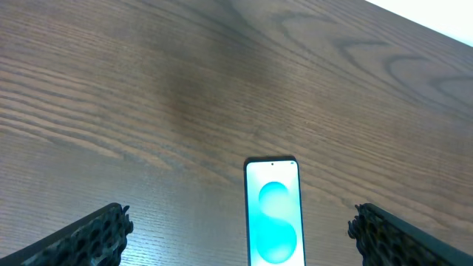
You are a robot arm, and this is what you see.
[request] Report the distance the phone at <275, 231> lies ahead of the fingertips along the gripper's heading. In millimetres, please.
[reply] 148 mm in the pointing direction.
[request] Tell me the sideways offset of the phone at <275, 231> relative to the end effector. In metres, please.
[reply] Maybe 0.047 m right.
